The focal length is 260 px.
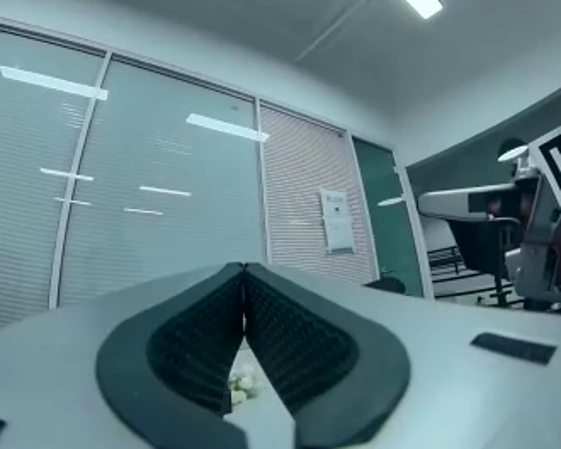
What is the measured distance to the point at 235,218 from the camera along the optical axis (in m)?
1.47

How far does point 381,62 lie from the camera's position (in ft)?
9.30

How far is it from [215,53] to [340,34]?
65.44 inches

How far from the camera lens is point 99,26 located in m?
1.02

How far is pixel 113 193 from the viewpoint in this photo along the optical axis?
1069 millimetres

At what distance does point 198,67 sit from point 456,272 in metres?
3.22

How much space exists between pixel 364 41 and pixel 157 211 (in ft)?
9.67

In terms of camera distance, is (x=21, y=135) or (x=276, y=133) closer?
(x=21, y=135)

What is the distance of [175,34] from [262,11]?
1.20m

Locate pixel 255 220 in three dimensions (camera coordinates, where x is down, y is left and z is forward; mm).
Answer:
(-23, 146, 1561)

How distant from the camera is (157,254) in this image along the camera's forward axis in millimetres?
1175

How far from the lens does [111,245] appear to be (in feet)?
3.44

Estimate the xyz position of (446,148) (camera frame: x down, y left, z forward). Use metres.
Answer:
(-0.722, -1.854, 2.565)

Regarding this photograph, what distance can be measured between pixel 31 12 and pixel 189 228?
64.61 inches

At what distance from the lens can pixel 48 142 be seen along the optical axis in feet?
2.86

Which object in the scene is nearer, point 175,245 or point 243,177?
point 175,245

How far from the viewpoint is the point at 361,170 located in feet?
7.89

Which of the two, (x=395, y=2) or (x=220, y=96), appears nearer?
(x=220, y=96)

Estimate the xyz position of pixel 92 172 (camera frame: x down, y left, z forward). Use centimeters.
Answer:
(-19.9, 88.7, 101.3)

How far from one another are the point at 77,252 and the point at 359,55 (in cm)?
339.0

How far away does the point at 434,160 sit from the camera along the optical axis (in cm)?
279.0
